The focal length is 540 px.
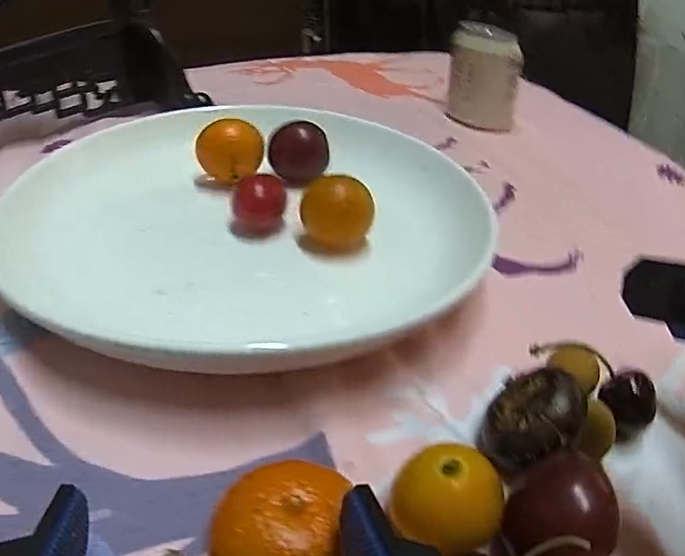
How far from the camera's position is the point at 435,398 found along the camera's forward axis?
206 mm

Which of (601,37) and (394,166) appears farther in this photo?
(601,37)

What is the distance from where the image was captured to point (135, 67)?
42.8 centimetres

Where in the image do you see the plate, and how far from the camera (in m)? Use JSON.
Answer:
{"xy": [124, 274], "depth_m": 0.242}

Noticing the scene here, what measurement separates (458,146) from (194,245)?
244mm

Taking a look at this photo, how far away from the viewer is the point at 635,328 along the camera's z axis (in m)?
0.258

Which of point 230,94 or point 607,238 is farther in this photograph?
point 230,94

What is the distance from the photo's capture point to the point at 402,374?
215mm

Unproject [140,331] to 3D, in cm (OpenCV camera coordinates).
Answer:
(-8.2, 2.1, 20.8)

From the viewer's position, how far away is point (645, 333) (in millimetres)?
256

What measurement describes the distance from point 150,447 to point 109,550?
4.2cm

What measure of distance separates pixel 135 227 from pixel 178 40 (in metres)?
0.927

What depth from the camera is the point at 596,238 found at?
12.87 inches

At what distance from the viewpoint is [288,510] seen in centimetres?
12.8

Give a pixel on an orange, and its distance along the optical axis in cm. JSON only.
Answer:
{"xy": [281, 534], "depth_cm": 12.4}

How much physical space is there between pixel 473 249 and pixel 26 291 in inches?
7.77

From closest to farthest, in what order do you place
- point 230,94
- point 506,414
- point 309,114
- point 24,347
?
point 506,414 → point 24,347 → point 309,114 → point 230,94

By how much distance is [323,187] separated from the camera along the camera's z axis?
0.847 feet

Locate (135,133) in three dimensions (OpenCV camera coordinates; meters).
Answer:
(-0.133, -0.100, 0.333)
